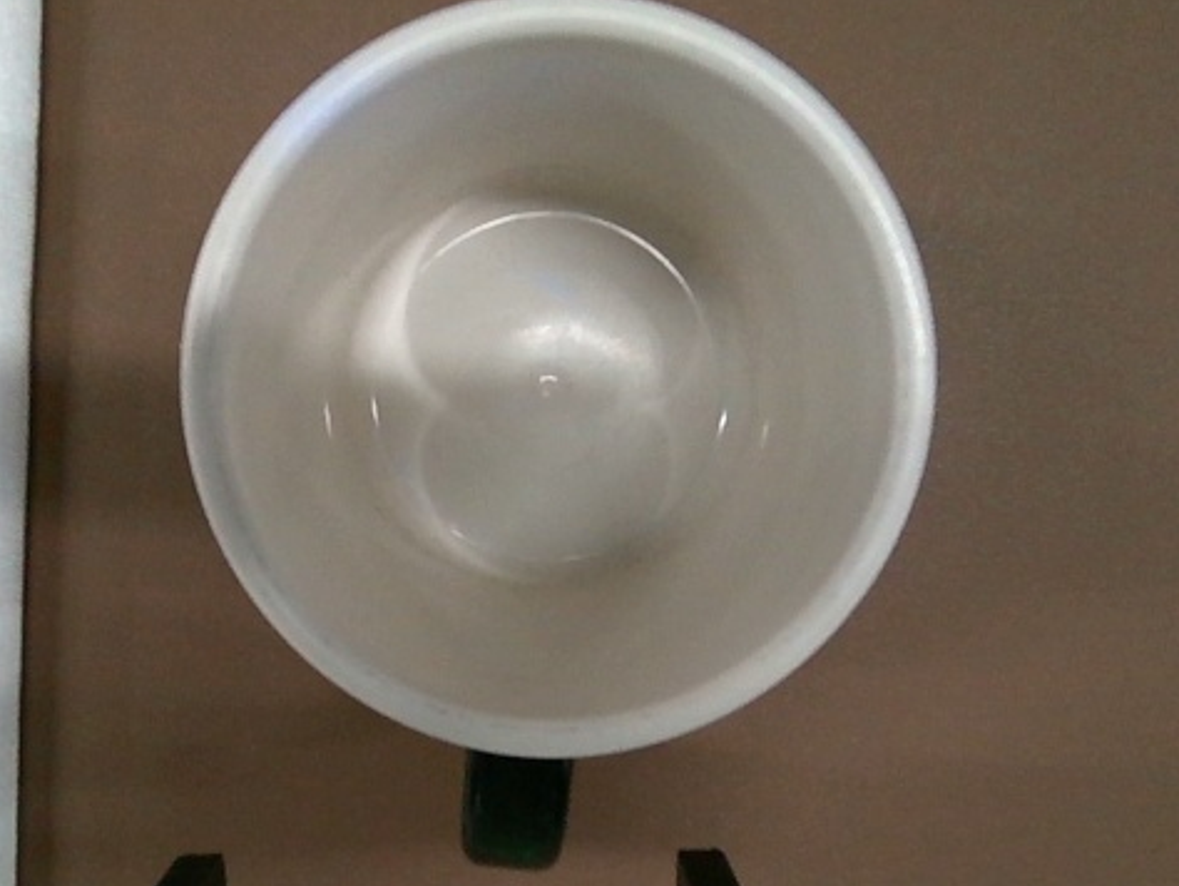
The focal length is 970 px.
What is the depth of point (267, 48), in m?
0.196
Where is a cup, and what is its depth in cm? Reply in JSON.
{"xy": [563, 339], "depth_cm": 20.1}
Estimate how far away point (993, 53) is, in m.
0.192
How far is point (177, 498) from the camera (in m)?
0.210
